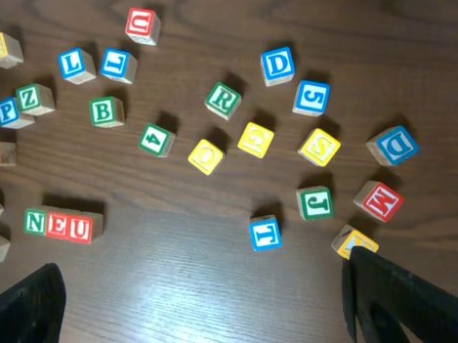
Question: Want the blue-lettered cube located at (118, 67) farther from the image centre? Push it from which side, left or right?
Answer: Right.

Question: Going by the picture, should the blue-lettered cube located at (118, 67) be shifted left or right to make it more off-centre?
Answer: Left.

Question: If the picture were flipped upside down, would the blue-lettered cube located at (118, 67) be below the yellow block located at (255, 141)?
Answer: Yes.

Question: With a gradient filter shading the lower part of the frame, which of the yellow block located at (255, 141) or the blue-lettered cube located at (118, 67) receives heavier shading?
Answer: The yellow block.

